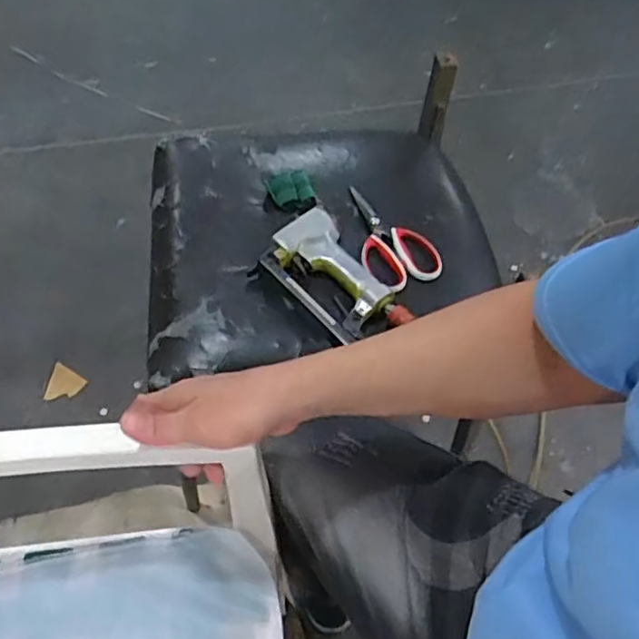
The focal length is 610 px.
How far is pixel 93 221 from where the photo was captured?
1494 mm

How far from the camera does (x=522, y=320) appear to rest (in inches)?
17.29

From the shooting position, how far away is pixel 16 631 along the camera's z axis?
1.870 feet

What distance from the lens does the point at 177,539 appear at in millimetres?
621

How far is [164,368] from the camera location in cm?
72.9

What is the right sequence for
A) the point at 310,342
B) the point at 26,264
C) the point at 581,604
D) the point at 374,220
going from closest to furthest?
1. the point at 581,604
2. the point at 310,342
3. the point at 374,220
4. the point at 26,264

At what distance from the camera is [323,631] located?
3.275 ft

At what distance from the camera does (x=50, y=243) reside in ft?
4.81

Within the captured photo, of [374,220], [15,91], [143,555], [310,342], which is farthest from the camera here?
[15,91]

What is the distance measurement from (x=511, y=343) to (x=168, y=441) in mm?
265

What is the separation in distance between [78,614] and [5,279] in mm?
1033

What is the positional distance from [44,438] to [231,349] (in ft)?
0.91

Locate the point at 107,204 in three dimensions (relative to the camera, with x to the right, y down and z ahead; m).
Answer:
(-0.519, -0.280, 1.497)

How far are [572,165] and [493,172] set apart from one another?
0.28m

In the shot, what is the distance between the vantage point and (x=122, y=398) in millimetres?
1264

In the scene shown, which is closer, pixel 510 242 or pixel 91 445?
pixel 91 445

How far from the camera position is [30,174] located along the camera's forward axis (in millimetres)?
1519

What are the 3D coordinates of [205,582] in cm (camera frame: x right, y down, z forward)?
(-11.3, 26.0, 59.5)

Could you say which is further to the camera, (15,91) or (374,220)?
(15,91)

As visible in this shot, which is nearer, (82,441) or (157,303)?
(82,441)

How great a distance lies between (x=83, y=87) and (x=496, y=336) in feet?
5.30

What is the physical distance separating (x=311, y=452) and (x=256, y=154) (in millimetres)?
503

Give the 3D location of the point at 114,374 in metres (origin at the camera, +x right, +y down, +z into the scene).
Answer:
(-0.438, 0.118, 1.298)
